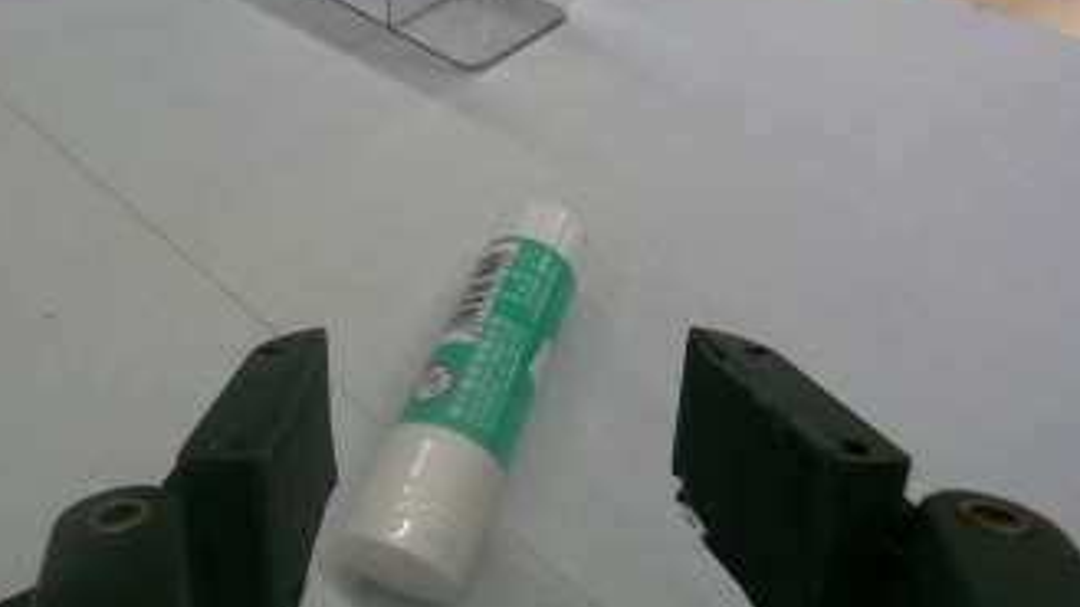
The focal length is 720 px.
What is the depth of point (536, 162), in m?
0.23
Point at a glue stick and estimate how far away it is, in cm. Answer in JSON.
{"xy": [421, 516], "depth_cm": 13.0}
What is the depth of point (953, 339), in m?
0.18
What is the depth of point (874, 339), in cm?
18.5
